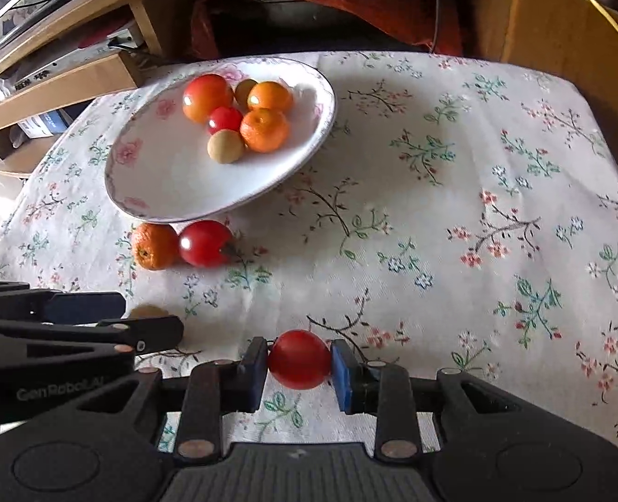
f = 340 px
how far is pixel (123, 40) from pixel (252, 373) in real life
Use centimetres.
45.7 centimetres
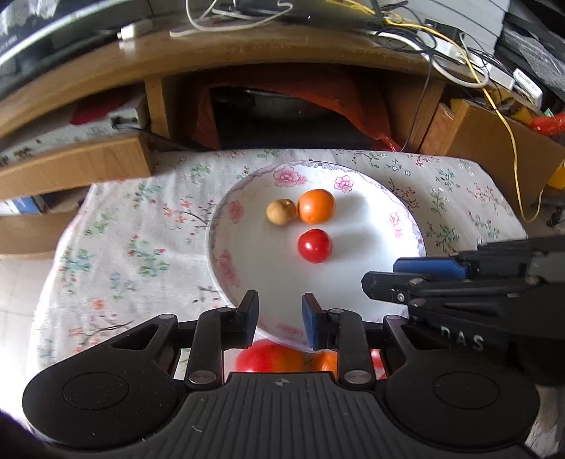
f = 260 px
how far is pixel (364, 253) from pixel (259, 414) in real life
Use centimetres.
20.1 centimetres
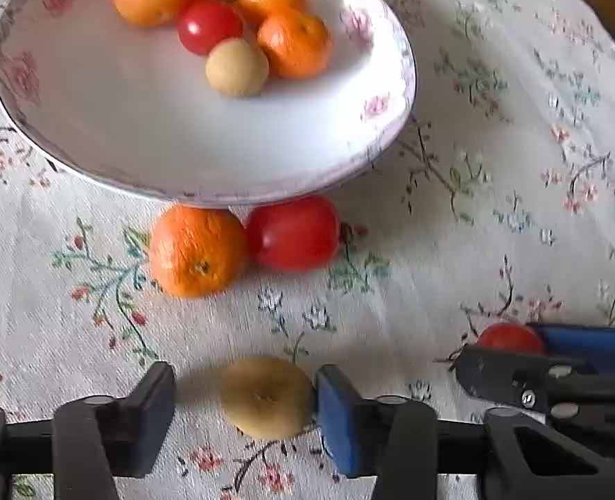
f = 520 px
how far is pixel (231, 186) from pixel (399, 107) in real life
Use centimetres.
7.6 centimetres
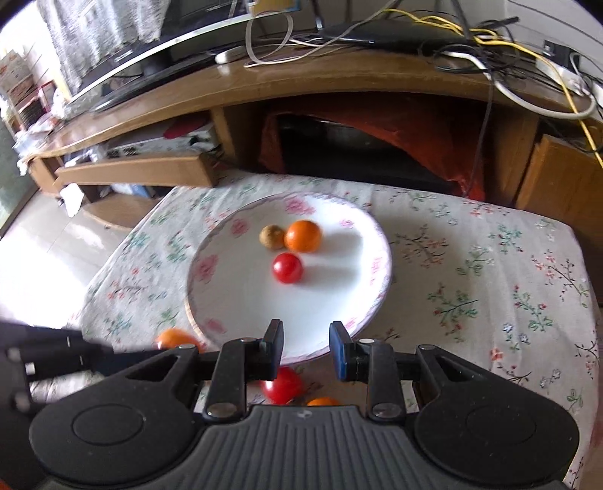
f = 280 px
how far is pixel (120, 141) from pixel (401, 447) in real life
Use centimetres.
66.1 centimetres
